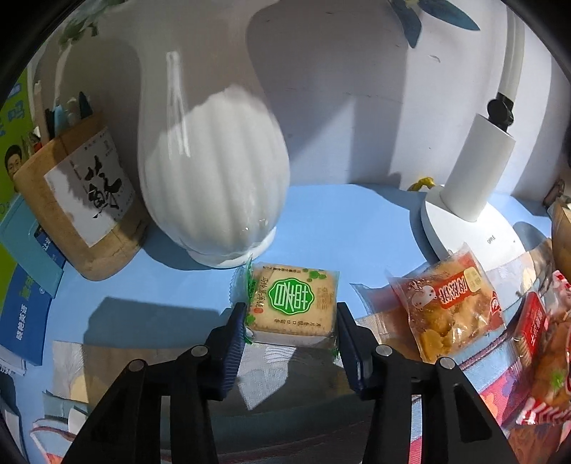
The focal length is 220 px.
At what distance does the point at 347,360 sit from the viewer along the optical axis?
86 mm

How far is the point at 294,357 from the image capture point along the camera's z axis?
0.113 meters

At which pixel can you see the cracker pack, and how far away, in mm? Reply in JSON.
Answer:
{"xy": [291, 306], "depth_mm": 113}

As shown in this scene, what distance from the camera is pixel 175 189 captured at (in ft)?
0.288

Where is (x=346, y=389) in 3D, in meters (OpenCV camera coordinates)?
(0.032, 0.075, 0.099)

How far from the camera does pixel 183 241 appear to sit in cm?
11.5

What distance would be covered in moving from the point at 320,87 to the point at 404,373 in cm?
19.4

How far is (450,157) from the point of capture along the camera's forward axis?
196 mm

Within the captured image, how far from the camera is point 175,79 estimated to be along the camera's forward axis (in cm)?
6.1

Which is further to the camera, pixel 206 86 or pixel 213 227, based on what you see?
pixel 213 227

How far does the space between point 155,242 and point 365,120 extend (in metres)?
0.219

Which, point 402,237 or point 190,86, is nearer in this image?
point 190,86

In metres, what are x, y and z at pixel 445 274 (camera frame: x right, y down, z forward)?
(0.096, 0.014, 0.107)

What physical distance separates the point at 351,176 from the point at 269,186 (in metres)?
0.138

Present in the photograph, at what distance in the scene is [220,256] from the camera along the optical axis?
137mm

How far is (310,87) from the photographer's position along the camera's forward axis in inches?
5.51

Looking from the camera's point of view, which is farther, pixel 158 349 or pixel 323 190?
pixel 323 190

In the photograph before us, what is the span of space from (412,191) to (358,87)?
0.134 m
